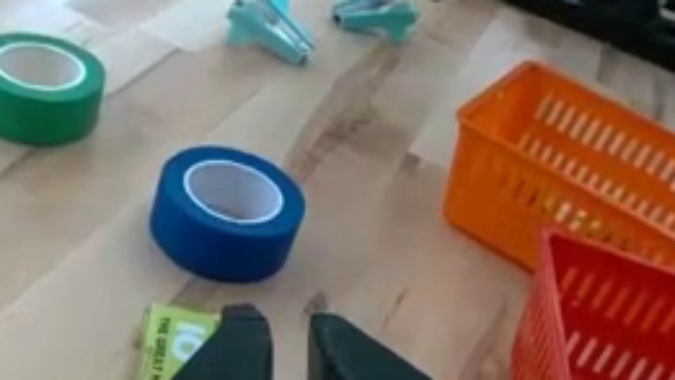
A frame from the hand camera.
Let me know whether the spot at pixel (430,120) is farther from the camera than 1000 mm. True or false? false
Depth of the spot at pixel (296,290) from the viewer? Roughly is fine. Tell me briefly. 350 mm, roughly.
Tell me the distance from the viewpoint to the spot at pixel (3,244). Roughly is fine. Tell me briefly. It's about 291 mm away.
